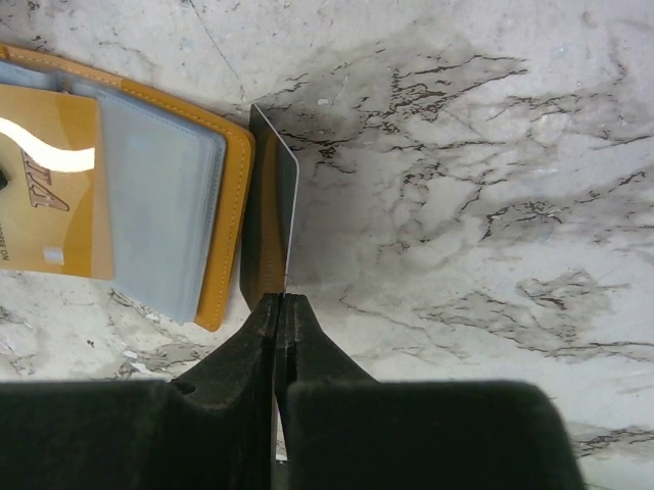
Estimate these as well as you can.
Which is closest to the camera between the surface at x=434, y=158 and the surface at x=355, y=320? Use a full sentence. Between the surface at x=434, y=158 and the surface at x=355, y=320, the lens is nearest to the surface at x=434, y=158.
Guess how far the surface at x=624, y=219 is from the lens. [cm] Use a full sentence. The depth of the surface at x=624, y=219 is 15.2 cm.
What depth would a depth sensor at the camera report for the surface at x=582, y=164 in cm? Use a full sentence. Along the camera's viewing axis, the surface at x=582, y=164 is 14.5 cm out.
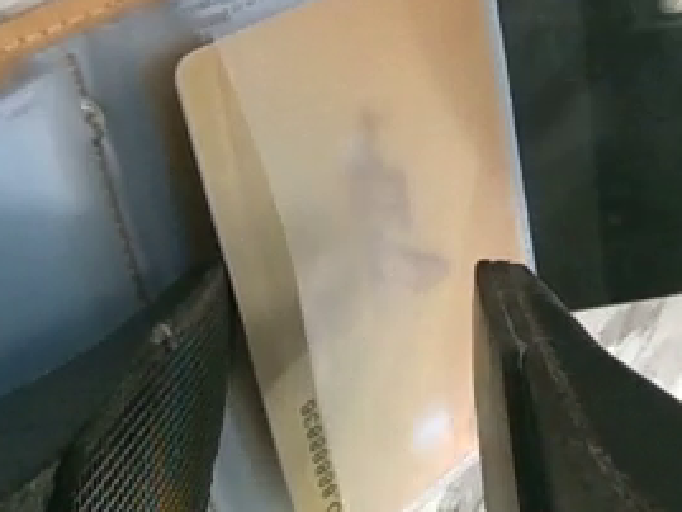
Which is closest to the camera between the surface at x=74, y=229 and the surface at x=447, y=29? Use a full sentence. Between the surface at x=74, y=229 and the surface at x=447, y=29, the lens is nearest to the surface at x=74, y=229.
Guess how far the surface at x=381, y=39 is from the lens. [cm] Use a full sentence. The depth of the surface at x=381, y=39 is 15.1 cm.
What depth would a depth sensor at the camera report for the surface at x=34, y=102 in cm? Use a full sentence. Along the camera's viewing axis, the surface at x=34, y=102 is 12.5 cm out.
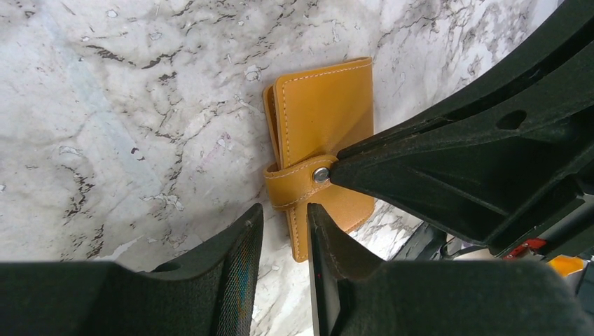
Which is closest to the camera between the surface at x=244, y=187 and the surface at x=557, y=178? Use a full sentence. Between the surface at x=244, y=187 and the surface at x=557, y=178, the lens is nearest to the surface at x=557, y=178.
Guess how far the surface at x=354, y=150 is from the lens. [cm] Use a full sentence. The depth of the surface at x=354, y=150 is 15.3 cm.
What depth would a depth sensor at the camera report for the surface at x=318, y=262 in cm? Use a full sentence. Along the camera's viewing axis, the surface at x=318, y=262 is 9.1 cm out.
